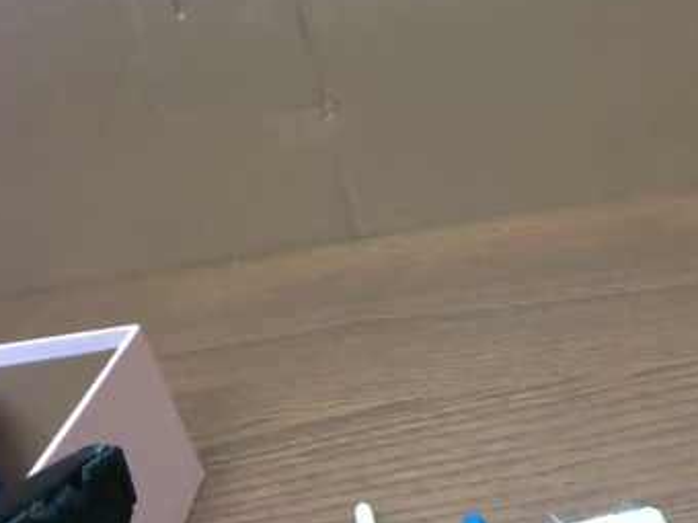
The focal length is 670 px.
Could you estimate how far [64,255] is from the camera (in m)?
0.696

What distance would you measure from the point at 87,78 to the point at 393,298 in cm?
33.3

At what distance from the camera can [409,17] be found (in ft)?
1.814

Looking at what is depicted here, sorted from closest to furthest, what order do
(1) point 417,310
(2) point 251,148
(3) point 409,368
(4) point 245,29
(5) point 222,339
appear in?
(3) point 409,368, (1) point 417,310, (5) point 222,339, (4) point 245,29, (2) point 251,148

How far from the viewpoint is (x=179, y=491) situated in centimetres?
36.8

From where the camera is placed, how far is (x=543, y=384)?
0.393 metres

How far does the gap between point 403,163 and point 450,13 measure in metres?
0.139

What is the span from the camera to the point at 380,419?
405mm

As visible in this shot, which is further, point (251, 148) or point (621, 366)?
point (251, 148)

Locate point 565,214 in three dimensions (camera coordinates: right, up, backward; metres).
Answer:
(0.202, 0.044, -0.598)

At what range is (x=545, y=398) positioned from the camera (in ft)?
1.252

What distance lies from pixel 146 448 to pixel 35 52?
0.415 meters

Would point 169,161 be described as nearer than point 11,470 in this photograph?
No

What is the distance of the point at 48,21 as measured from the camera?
59.2 cm

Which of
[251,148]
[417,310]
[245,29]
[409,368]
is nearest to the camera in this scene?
[409,368]

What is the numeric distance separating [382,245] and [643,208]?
0.791 ft

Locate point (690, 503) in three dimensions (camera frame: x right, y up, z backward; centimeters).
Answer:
(15.8, -11.3, -29.3)

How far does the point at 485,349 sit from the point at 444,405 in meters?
0.058

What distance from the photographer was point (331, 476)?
37.2 cm

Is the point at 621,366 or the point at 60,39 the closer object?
the point at 621,366

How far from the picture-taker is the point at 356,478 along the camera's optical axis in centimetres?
36.7

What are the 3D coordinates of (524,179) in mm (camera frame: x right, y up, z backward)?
(165, 77, -606)

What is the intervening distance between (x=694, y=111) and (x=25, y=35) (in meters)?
0.587
